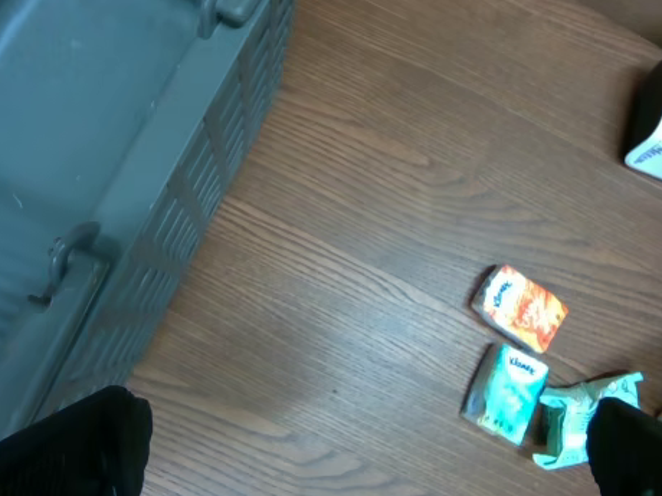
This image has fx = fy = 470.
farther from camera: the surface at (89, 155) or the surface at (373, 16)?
surface at (373, 16)

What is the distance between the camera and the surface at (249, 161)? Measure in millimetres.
441

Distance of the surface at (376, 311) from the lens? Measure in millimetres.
427

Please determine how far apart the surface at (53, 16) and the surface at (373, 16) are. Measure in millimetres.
290

